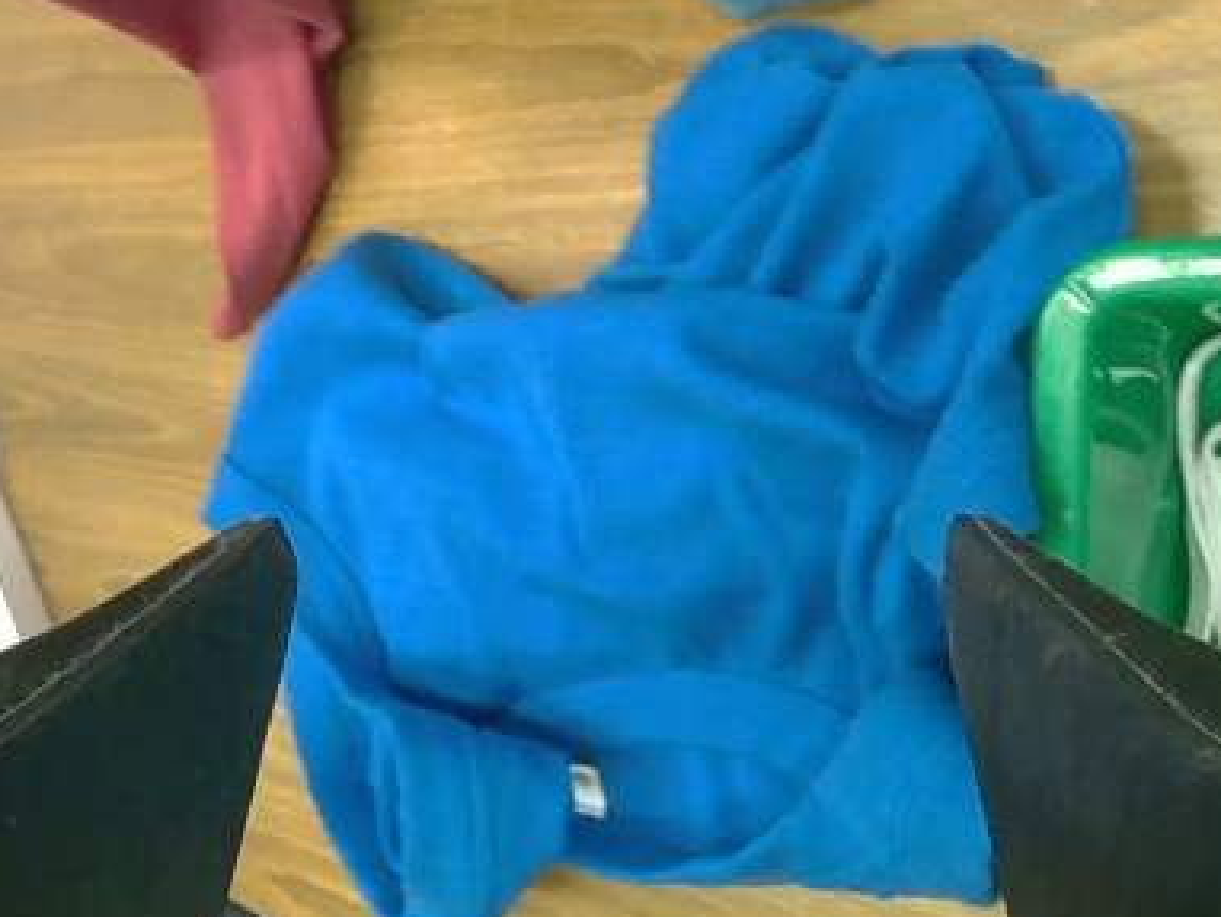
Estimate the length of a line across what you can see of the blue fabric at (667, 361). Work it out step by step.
True span ≈ 22.8 cm
Opposite edges: (567, 860), (731, 49)
Apparent span = √((731 − 567)² + (860 − 49)²) = 827 px
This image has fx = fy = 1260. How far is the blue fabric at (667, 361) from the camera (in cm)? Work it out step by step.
Depth = focal length × true span ÷ apparent span = 1260 × 22.8 ÷ 827 = 34.7 cm
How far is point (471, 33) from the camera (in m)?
0.419
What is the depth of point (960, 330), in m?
0.278
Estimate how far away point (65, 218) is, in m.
0.575
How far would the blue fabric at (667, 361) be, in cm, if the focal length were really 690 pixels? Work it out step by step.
Depth = focal length × true span ÷ apparent span = 690 × 22.8 ÷ 827 = 19.0 cm
